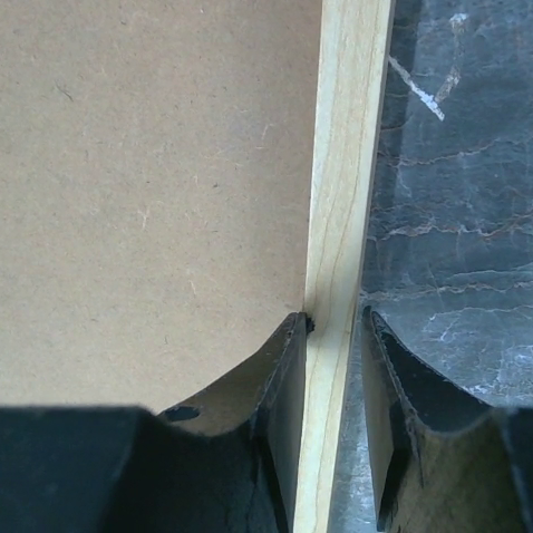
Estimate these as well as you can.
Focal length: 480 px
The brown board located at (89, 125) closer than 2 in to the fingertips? Nope
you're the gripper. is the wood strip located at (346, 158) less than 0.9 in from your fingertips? Nope
